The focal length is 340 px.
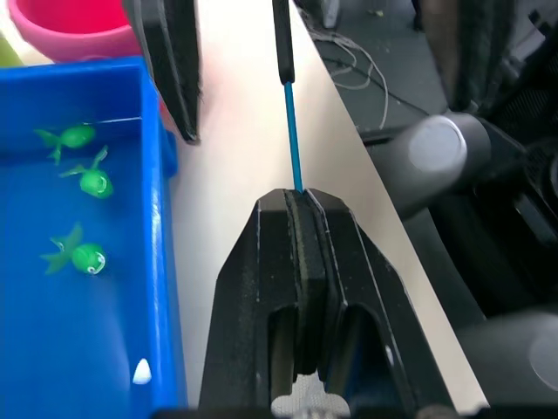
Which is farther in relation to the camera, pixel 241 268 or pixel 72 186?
pixel 72 186

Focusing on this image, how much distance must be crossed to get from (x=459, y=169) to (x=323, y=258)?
0.39 meters

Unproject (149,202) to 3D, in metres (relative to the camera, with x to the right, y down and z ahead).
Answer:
(-0.063, -0.003, 0.167)

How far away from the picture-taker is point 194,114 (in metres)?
0.10

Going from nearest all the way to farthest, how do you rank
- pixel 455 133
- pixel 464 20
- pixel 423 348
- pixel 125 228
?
pixel 423 348 → pixel 464 20 → pixel 125 228 → pixel 455 133

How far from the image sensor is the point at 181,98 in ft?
0.29

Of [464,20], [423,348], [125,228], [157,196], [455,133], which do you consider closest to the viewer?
[423,348]

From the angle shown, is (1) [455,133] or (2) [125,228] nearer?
(2) [125,228]

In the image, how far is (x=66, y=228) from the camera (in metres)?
0.22

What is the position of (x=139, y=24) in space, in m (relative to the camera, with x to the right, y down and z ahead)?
(-0.033, -0.044, 0.081)

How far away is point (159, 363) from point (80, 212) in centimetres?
13.5

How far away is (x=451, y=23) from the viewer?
0.269 ft

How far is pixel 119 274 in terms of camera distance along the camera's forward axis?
0.20m

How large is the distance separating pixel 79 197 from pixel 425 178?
1.191ft

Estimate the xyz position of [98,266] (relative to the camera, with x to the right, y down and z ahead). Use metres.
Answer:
(-0.107, 0.035, 0.203)

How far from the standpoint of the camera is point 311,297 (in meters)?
0.06

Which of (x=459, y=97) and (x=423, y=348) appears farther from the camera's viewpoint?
(x=459, y=97)

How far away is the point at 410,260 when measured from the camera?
24.9cm

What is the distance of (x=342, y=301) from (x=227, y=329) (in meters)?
0.02

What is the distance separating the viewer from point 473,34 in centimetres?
8.1

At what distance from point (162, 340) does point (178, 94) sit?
0.329 ft

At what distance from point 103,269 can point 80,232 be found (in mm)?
31

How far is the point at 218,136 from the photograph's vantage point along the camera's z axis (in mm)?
273
